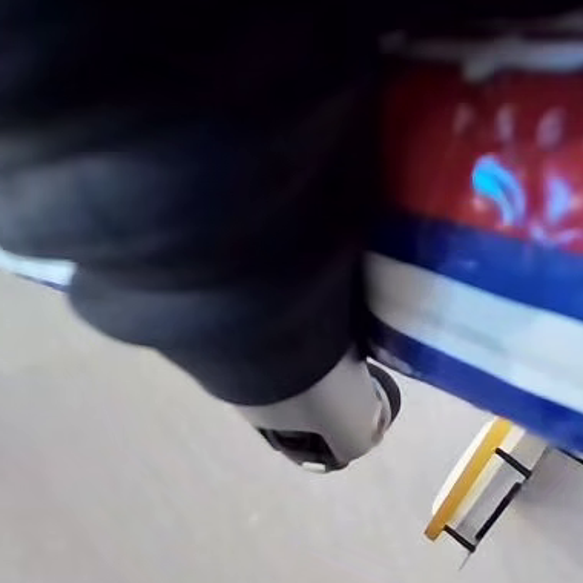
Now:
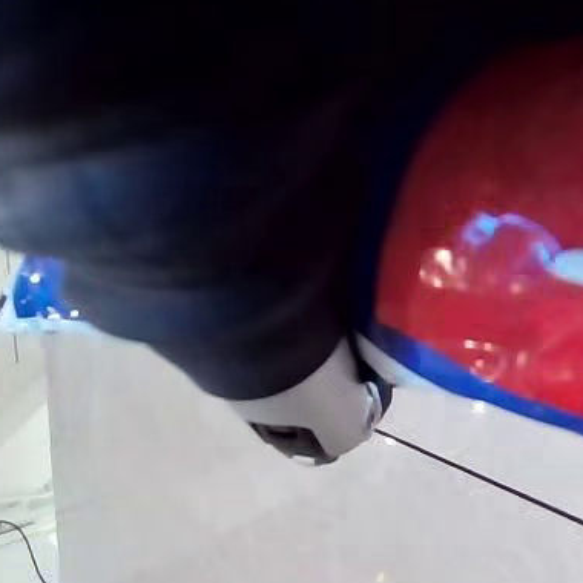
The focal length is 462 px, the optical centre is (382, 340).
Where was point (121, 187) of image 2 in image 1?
on the gripper
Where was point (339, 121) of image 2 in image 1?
on the gripper
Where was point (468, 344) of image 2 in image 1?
moved
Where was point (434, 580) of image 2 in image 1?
hidden
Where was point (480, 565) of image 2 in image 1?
hidden
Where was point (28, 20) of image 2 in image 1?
on the gripper
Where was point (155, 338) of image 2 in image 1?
on the gripper
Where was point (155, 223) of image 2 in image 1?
on the gripper
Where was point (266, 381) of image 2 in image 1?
on the gripper
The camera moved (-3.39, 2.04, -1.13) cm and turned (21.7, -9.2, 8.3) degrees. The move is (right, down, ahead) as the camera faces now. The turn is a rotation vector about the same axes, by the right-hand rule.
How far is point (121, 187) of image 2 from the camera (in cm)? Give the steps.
In image 1: it moves with the camera, so can't triangulate
Estimated depth ≈ 5.5 cm
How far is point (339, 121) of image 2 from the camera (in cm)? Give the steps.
In image 1: it moves with the camera, so can't triangulate
Estimated depth ≈ 6.5 cm
